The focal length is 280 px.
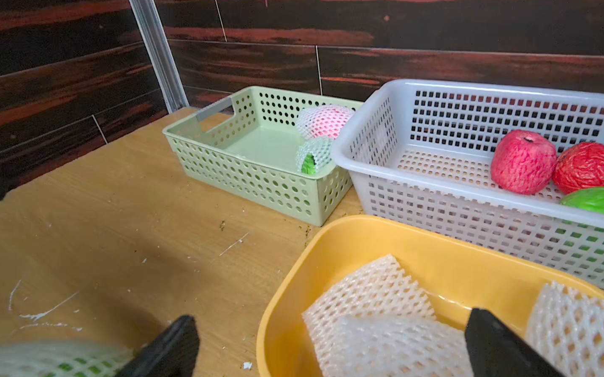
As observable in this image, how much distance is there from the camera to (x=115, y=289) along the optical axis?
0.349 m

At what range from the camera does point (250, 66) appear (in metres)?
0.631

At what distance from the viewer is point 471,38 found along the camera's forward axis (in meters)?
0.375

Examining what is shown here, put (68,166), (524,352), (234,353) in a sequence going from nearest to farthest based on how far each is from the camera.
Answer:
(524,352) < (234,353) < (68,166)

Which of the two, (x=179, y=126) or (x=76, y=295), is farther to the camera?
(x=179, y=126)

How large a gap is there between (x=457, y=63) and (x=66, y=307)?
0.576 metres

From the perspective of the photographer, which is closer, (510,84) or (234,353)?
(234,353)

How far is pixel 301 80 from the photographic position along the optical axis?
579mm

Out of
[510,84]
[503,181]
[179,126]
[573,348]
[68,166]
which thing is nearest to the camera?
[573,348]

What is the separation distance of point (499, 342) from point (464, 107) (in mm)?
426

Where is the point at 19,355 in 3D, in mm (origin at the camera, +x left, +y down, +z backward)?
(174, 95, -201)

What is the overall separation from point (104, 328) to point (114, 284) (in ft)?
0.176

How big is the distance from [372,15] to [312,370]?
0.453 meters

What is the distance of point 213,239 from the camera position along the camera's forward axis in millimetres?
387

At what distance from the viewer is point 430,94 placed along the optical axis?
17.28 inches

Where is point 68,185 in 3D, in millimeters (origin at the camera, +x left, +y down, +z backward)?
(406, -8, -537)

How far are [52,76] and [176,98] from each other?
0.261 metres

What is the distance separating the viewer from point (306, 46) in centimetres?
52.7

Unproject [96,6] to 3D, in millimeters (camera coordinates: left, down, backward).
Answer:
(443, -371, -633)

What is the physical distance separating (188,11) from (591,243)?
77.6cm

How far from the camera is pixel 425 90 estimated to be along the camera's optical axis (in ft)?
1.434

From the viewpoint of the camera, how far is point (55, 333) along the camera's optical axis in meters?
0.320

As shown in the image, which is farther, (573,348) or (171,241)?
(171,241)
